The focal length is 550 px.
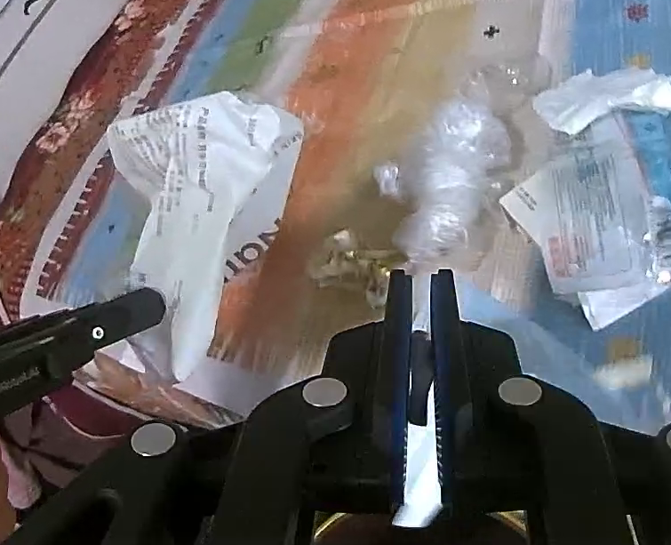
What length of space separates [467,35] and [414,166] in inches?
7.89

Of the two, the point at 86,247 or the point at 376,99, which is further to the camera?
the point at 86,247

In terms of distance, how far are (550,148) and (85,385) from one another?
756 millimetres

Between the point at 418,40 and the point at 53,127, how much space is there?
30.01 inches

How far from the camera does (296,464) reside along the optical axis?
0.075 metres

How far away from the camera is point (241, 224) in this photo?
0.237 meters

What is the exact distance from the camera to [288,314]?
44.8cm

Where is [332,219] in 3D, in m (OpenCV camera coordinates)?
(-0.002, -0.046, 0.469)

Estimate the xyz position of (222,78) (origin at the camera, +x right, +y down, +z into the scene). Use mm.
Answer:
(-160, -257, 704)

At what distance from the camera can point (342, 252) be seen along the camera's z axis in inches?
17.11

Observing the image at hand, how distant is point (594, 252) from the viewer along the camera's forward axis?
0.281 metres

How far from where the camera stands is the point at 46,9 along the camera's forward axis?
1.015 meters

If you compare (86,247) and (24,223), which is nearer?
(86,247)

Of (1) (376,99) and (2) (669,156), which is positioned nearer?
(2) (669,156)

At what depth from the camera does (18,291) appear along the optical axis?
0.741 meters

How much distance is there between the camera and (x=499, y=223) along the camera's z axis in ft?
1.223

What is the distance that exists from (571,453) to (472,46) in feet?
1.556
